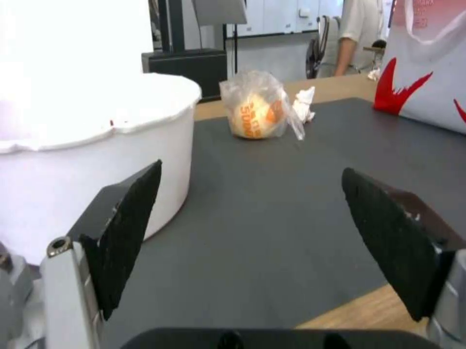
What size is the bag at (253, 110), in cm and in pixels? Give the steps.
Actual size ≈ 9.9 cm
Edge pixels: (227, 118), (288, 100)
Size in the image = √((288 − 227)² + (118 − 100)²) = 64 px
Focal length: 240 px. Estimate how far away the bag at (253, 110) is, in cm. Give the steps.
Depth = focal length × actual size ÷ size in the image = 240 × 9.9 ÷ 64 = 37.1 cm
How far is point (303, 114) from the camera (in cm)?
44.3
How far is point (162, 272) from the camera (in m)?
0.193
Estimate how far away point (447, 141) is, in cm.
36.3
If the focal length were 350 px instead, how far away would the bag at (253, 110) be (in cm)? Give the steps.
Depth = focal length × actual size ÷ size in the image = 350 × 9.9 ÷ 64 = 54.1 cm
